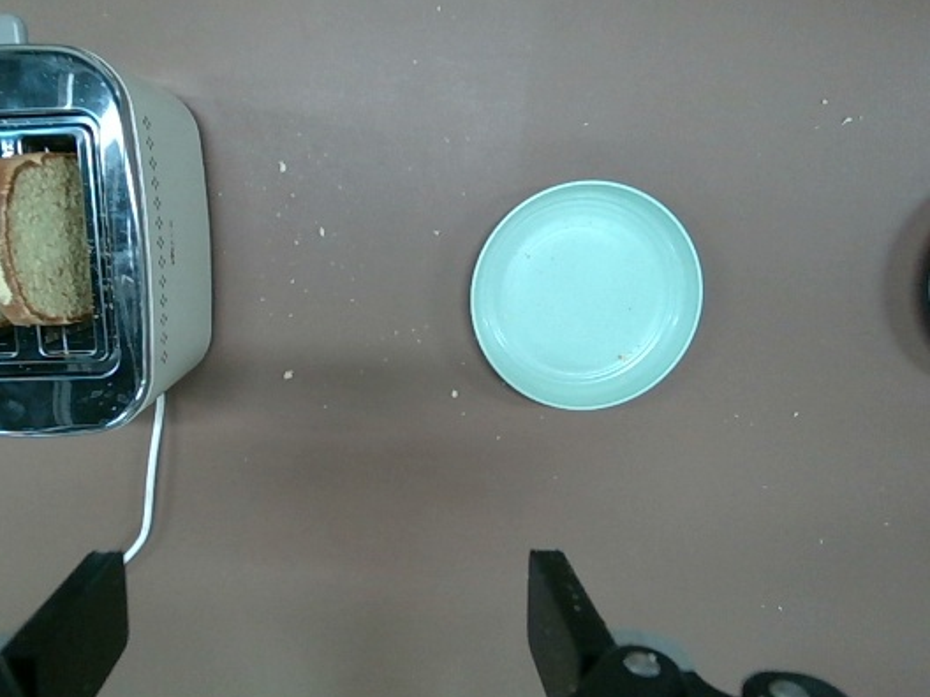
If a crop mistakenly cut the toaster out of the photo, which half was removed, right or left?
Left
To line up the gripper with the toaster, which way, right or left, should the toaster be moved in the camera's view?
Right
